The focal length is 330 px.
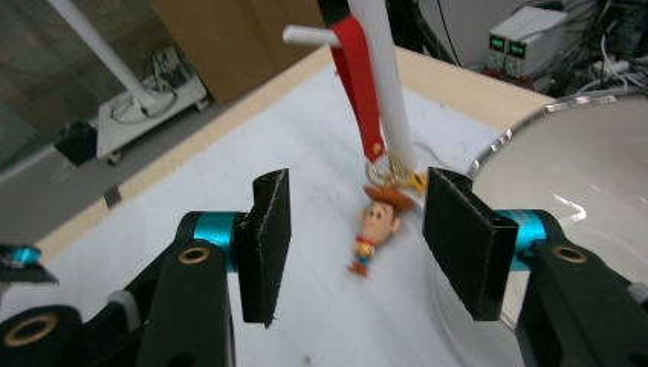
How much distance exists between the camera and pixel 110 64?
1.759 m

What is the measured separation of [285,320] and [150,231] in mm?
205

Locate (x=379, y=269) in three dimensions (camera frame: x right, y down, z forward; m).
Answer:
(0.042, 0.064, 0.247)

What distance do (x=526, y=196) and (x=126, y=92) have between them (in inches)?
100.56

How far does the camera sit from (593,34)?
1.137m

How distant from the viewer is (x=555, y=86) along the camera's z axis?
1135mm

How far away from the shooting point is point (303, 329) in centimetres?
23.8

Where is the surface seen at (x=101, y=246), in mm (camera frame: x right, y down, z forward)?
(-252, 71, 375)

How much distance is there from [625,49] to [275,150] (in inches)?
53.81

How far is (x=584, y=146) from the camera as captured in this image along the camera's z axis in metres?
0.166

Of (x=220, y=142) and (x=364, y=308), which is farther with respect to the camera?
(x=220, y=142)

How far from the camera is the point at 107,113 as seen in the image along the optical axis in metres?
2.054

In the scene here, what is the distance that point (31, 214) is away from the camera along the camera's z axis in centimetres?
176.4

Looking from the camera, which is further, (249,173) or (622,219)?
(249,173)

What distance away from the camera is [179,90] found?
192.6cm

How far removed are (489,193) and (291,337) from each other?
16.5cm

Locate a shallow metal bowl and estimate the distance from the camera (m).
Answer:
(581, 175), 0.178 m

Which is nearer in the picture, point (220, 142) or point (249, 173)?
point (249, 173)

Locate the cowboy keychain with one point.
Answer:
[378, 225]
